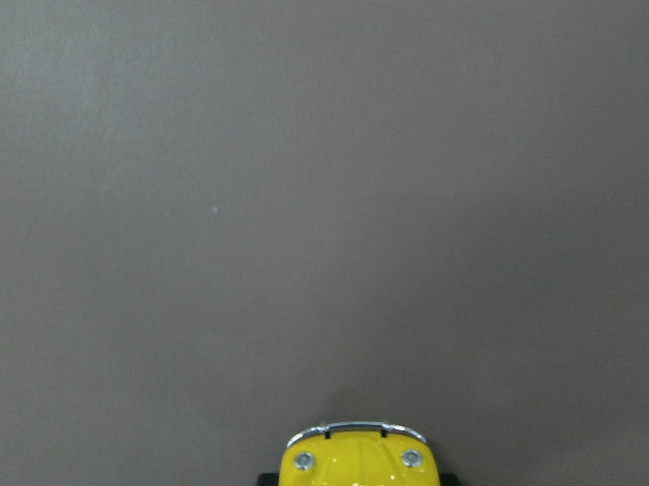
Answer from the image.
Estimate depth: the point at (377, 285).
6.6 inches.
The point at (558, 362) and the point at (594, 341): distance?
0.6 inches.
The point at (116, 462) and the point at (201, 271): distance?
2.9 inches.
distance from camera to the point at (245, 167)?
6.9 inches.
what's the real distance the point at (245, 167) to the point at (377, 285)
2.6 inches.
